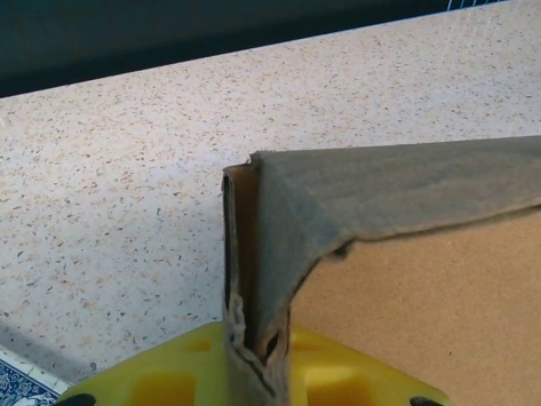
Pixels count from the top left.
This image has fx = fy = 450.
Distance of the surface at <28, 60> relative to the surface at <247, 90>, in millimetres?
Approximately 197 mm.
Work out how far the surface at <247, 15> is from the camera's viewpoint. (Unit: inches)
Approximately 16.9 in.
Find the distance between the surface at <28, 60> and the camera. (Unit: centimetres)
Approximately 37.5 cm.
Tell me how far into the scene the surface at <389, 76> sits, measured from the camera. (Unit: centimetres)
Approximately 40.2 cm.
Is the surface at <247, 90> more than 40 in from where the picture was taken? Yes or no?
No.
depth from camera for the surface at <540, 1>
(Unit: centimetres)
Approximately 51.6 cm.
